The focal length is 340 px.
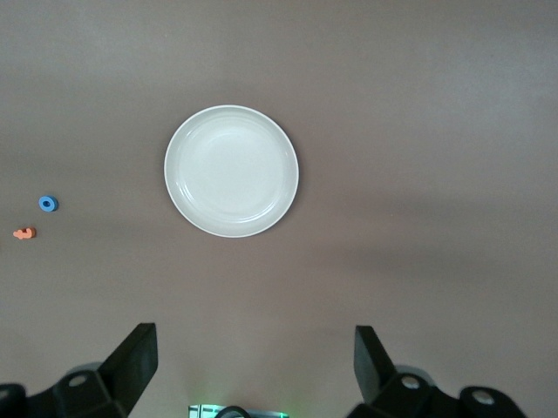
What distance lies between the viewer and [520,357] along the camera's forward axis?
60.9 cm

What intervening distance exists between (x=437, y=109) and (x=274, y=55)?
0.25 m

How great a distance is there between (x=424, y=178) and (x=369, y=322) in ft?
0.88

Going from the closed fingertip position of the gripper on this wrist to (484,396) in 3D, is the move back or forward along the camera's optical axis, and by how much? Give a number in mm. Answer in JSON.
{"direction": "back", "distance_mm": 69}

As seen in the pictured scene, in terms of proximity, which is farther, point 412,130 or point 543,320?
point 543,320

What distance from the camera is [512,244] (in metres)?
0.55

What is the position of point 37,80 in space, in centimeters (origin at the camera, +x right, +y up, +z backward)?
(-35.6, 19.1, -48.9)

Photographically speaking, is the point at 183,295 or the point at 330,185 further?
the point at 183,295

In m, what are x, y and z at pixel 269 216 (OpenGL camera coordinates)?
(-0.018, -0.009, -0.529)

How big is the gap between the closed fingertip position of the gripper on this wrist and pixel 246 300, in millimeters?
438

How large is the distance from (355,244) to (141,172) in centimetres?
36.0

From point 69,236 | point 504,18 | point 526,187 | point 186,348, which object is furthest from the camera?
point 186,348

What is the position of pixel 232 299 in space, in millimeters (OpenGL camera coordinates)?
(-85, -155, -587)

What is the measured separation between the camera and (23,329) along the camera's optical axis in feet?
2.01

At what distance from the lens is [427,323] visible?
23.36 inches

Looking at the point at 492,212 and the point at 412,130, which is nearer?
the point at 412,130

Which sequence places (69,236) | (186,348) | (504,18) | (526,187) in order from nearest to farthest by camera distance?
(504,18) < (526,187) < (69,236) < (186,348)

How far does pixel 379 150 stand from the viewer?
1.679 ft

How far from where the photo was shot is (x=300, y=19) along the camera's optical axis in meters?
0.46

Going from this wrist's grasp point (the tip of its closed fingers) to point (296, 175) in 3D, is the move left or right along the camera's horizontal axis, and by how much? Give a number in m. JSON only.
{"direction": "right", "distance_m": 0.033}

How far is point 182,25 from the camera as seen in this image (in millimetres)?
466

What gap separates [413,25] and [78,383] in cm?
53.5

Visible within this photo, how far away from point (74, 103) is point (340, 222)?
444 mm

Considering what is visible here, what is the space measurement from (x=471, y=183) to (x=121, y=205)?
1.823 feet

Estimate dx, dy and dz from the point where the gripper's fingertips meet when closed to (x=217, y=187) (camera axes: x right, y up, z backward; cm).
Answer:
(-8.8, 9.5, -36.3)

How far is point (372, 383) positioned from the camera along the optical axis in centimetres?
12.0

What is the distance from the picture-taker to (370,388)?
0.12m
